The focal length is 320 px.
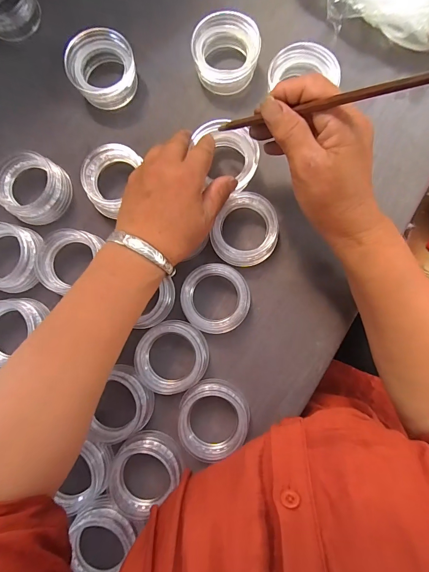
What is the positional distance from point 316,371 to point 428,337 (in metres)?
0.10

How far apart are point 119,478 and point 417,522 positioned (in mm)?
231

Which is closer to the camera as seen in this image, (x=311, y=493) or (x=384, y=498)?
(x=384, y=498)

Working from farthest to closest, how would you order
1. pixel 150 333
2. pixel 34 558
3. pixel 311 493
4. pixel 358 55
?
pixel 358 55 → pixel 150 333 → pixel 311 493 → pixel 34 558

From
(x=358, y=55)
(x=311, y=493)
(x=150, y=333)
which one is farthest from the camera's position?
(x=358, y=55)

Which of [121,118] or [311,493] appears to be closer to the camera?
[311,493]

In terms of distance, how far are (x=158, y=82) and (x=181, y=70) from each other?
29 millimetres

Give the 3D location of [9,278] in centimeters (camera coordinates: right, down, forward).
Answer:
(-19.3, -0.7, 30.3)

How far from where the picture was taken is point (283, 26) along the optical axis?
1.202ft

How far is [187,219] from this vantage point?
10.09 inches

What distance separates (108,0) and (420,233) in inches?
21.88

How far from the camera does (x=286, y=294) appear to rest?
32.1cm

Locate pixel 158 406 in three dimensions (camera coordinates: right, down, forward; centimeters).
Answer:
(-5.5, 11.7, 31.5)

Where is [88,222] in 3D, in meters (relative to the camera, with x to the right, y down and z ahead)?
(-0.133, -0.067, 0.340)

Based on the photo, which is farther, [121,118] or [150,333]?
[121,118]

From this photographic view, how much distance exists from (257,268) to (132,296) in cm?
13.8

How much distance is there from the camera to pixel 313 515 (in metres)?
0.20

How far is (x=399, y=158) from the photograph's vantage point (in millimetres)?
335

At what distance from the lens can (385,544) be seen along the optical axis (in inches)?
6.98

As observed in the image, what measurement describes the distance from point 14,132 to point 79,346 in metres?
0.29

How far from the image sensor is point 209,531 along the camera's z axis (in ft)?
0.69

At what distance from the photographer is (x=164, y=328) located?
30.5 centimetres

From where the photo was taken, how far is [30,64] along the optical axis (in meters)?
0.37
